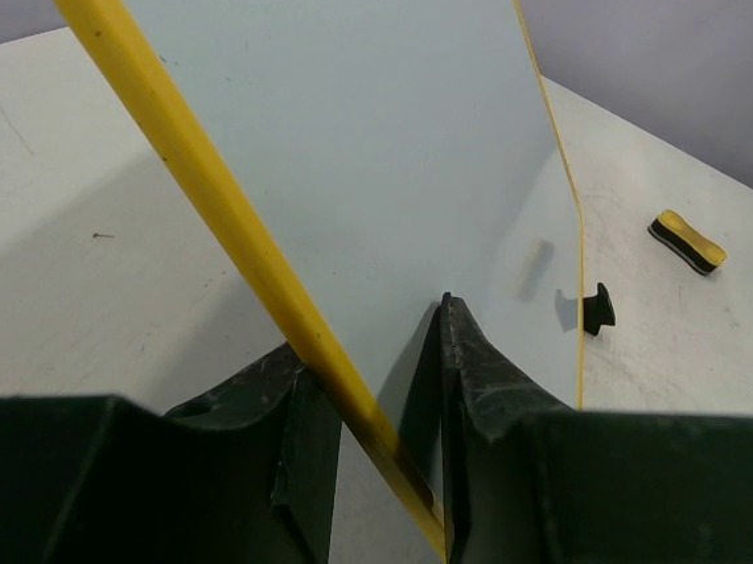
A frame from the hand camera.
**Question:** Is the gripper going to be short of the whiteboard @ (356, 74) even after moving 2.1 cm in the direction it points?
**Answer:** Yes.

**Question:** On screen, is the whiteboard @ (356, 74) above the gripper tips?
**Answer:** Yes.

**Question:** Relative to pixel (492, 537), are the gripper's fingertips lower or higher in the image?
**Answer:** Higher.

